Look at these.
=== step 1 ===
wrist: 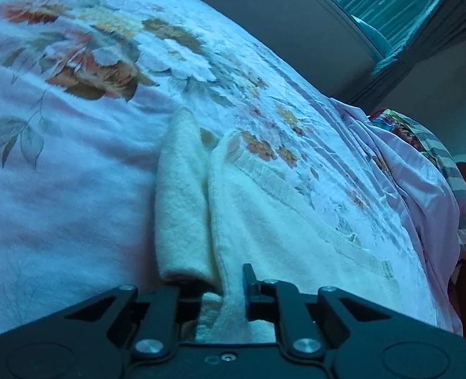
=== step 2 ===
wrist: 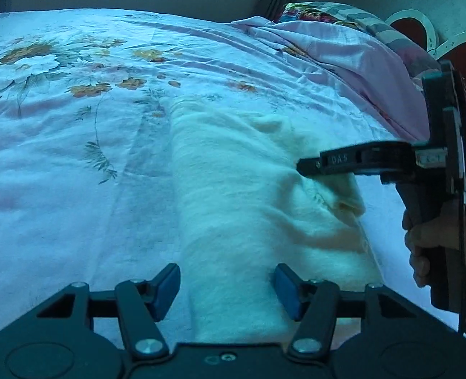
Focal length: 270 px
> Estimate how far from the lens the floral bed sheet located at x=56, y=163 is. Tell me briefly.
About 21.3 centimetres.
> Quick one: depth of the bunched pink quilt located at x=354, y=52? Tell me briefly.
I'd estimate 65.2 centimetres.
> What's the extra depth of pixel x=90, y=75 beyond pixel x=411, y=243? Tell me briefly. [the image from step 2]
16.9 centimetres behind.
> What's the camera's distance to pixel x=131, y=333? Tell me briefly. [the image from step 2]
Around 6.1 centimetres.
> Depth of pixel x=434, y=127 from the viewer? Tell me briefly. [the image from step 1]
I'd estimate 148.6 centimetres.
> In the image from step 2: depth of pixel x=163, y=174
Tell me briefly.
Close to 24.4 centimetres.
